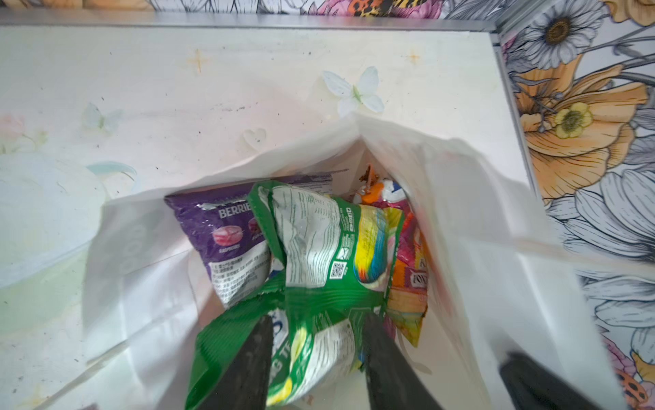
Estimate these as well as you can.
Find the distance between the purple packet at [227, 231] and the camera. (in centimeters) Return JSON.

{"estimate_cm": 13}

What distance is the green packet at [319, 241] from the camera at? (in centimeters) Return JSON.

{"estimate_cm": 14}

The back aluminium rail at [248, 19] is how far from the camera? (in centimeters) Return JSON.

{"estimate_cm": 38}

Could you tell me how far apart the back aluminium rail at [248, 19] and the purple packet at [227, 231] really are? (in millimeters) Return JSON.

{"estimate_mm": 391}

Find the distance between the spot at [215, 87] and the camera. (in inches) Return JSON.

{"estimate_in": 14}

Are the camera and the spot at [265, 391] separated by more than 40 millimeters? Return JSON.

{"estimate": true}

